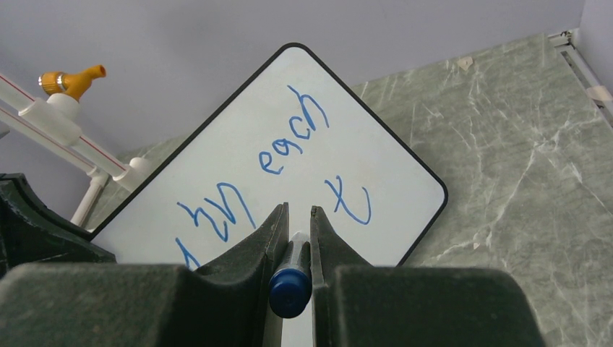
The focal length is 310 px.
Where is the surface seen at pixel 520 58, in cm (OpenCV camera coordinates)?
(36.6, -20.0, 54.4)

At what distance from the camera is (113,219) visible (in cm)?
33.1

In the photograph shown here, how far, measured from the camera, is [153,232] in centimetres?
34.3

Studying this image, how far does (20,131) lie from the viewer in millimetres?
713

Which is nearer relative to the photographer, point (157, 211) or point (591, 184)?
point (157, 211)

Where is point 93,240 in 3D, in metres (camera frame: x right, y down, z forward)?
(-0.228, 0.071, 0.324)

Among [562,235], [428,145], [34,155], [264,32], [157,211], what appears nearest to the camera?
[157,211]

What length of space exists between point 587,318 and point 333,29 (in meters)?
0.56

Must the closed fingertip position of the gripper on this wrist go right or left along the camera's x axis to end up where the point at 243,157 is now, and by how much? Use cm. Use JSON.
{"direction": "left", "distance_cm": 7.4}

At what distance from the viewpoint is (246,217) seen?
1.216 feet

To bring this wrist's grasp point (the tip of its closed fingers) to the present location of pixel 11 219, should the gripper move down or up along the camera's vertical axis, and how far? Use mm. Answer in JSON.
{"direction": "down", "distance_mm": 23}

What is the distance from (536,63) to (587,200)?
0.870 feet

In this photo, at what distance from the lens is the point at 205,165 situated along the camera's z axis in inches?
14.08

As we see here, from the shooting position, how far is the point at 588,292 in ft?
1.08

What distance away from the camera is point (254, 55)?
646 millimetres

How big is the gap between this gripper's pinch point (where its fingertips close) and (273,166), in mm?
234

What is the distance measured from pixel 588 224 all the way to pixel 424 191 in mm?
186

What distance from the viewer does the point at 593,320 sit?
316 millimetres

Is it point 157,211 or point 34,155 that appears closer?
point 157,211

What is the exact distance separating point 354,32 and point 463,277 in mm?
625

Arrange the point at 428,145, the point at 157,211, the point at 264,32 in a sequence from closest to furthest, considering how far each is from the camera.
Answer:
the point at 157,211
the point at 428,145
the point at 264,32

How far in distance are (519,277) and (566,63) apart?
1.217ft

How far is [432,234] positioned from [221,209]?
0.28m

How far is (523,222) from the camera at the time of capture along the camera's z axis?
1.293 ft

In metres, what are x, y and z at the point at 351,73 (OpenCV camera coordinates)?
(0.083, -0.209, 0.662)

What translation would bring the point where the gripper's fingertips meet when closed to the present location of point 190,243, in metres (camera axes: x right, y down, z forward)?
(-0.132, 0.063, 0.205)
